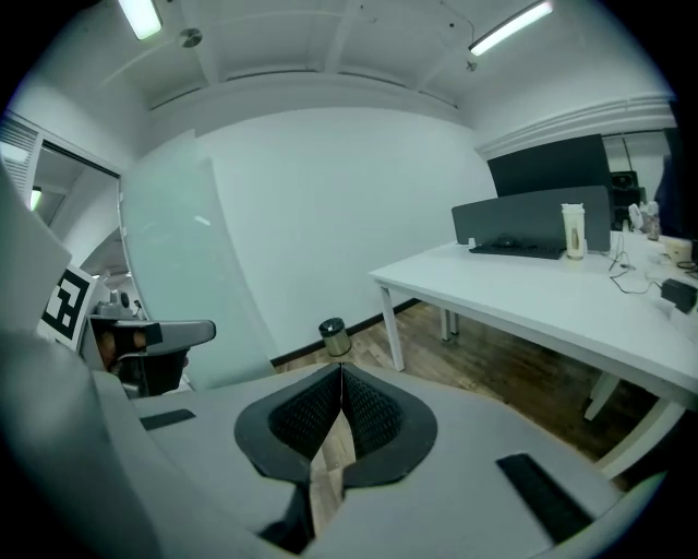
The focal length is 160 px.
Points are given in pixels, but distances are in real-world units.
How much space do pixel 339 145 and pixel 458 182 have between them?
1759mm

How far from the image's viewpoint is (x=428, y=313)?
1.645 meters

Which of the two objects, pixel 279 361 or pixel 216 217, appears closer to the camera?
pixel 216 217

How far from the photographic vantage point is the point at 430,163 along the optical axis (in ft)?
5.725

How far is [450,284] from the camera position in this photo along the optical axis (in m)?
0.502

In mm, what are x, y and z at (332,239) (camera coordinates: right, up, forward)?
(-143, 375, 1513)

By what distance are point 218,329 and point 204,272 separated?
44.4cm

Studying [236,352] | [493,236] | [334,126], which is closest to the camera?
[493,236]

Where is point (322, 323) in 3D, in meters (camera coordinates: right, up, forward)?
(-0.242, -0.424, 1.556)

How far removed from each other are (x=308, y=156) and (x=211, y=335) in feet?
5.675

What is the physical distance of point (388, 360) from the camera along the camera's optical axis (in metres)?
1.214

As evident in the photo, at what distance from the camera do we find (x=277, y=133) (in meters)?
1.221

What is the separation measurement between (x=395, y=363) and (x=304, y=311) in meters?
0.918

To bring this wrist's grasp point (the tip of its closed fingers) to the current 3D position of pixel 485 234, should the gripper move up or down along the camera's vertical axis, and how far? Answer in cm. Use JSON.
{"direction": "up", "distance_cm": 29.8}

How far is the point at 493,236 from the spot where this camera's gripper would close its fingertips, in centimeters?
99.6

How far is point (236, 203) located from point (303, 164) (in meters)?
0.714

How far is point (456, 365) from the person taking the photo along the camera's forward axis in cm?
94.5

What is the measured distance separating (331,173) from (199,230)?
4.085 feet

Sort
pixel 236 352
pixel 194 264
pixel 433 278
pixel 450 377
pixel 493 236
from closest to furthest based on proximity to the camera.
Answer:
pixel 433 278 < pixel 493 236 < pixel 450 377 < pixel 194 264 < pixel 236 352

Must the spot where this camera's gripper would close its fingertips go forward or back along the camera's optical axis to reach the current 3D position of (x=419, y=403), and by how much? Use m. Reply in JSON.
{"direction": "back", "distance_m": 0.047}

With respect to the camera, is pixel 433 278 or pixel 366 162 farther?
pixel 366 162

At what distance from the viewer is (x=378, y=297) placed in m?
1.751

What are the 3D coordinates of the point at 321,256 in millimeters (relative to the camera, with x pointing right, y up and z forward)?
(-242, 220, 1505)

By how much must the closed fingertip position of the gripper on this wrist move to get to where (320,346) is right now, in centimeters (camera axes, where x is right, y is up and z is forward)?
(-27.3, -63.3, 151.1)

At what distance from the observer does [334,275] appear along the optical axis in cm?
156.9

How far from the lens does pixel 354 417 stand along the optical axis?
0.281 feet

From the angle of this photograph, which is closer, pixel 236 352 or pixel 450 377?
pixel 450 377
